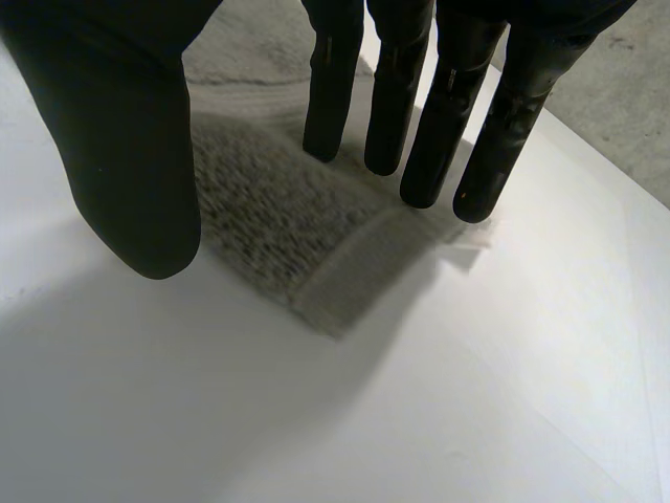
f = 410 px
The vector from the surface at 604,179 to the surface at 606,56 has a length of 6.7 inches.
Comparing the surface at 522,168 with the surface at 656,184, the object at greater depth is the surface at 656,184.
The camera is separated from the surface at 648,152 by 21.9 inches.
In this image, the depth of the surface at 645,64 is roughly 20.4 inches.
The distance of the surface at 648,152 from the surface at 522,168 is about 11.5 inches.
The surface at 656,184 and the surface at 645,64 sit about 6.4 inches from each other.
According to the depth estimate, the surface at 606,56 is 21.0 inches from the camera.
